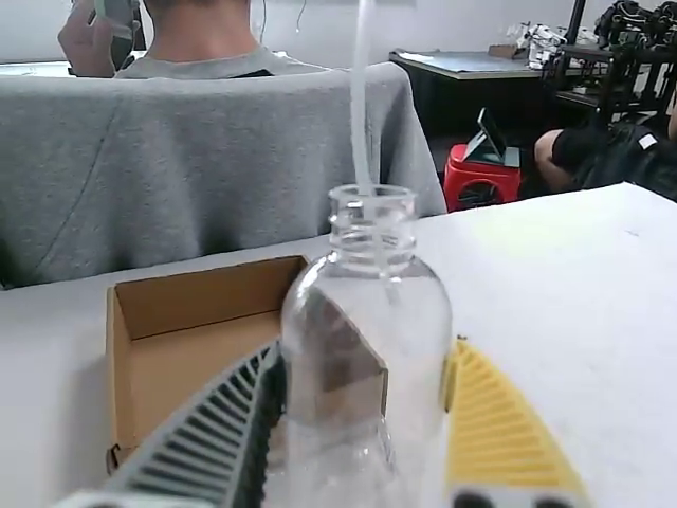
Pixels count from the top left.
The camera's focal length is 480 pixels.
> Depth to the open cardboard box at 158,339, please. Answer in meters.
About 0.397 m.
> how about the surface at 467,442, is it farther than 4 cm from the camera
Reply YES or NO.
YES.
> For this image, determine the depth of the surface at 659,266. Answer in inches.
About 19.1 in.
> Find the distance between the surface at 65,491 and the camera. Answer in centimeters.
About 27.3 cm.
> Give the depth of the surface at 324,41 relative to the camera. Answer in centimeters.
About 232.8 cm.
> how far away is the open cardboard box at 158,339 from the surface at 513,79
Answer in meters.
About 2.124 m.
